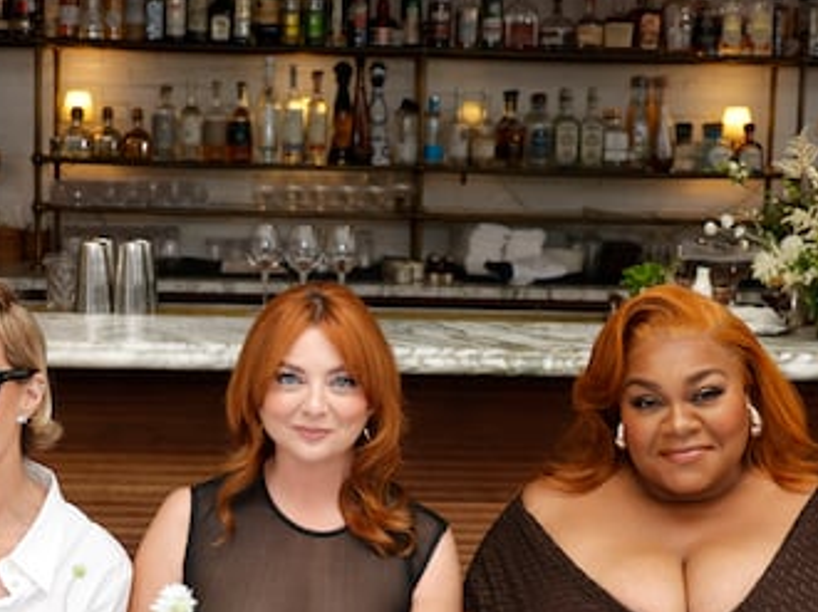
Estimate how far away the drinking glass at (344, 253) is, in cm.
625.0
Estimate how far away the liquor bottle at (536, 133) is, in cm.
647.3
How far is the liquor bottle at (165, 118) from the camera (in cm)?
653.5
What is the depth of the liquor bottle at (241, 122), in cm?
646.5
